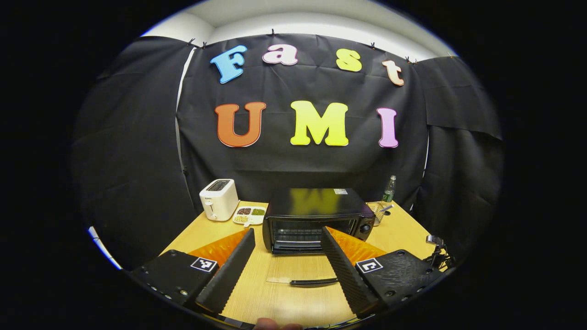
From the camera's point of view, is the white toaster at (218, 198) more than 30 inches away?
no

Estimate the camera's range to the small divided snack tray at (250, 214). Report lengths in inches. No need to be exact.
24 inches

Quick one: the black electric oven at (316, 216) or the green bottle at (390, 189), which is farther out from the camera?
the green bottle

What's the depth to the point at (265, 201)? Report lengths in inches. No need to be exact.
33 inches

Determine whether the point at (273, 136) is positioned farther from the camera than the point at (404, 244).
yes

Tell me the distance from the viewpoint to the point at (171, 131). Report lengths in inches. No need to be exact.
23 inches

